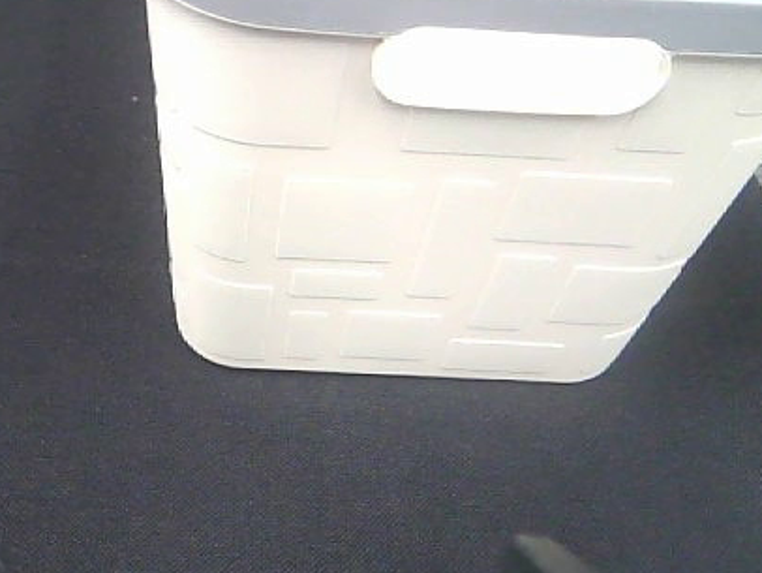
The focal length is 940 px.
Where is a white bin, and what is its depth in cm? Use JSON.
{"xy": [438, 224], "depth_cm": 35.3}
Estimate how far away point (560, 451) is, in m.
0.431
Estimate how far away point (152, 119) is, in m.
0.561
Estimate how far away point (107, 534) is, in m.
0.390
